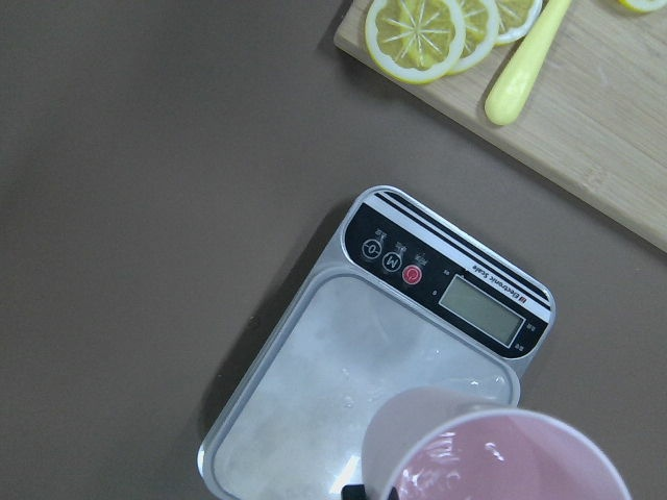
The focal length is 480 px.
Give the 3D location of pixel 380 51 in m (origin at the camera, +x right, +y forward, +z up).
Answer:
(0.027, 0.280, 0.116)

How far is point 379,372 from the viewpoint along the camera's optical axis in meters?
0.274

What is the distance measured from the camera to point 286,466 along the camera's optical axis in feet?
0.884

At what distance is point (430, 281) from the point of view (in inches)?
11.47

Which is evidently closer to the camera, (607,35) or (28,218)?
(28,218)

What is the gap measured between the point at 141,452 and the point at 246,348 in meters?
0.089

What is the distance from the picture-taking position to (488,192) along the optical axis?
31.6 cm

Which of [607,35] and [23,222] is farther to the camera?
[607,35]

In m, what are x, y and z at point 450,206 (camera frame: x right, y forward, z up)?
(0.075, 0.313, 0.030)

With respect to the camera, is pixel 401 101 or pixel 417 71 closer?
pixel 417 71

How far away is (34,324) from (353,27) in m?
0.255

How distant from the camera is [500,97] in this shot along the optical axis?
288 millimetres

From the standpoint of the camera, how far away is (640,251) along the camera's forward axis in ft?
1.090

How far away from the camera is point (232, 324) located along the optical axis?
0.978 feet

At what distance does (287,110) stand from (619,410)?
0.996 feet

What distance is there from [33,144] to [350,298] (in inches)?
7.96

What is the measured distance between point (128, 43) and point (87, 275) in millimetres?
138

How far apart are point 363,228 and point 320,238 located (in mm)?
32

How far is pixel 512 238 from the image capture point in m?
0.319

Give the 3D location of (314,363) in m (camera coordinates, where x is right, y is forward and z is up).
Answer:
(-0.011, 0.269, -0.061)

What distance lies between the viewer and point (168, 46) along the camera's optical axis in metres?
0.285
